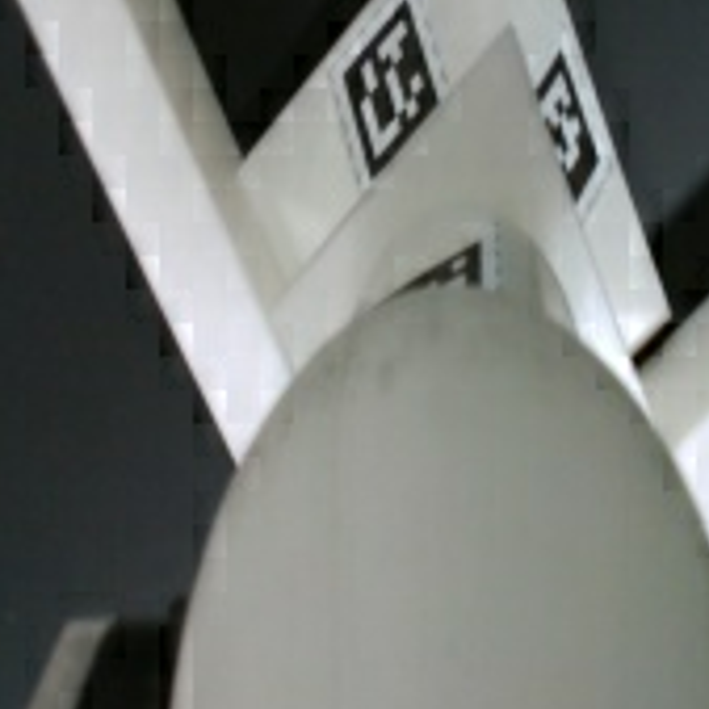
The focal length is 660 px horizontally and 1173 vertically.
what depth is point (358, 262) at
about 127 mm
what depth is point (262, 2) at
about 177 mm
what depth is point (161, 203) at
about 156 mm
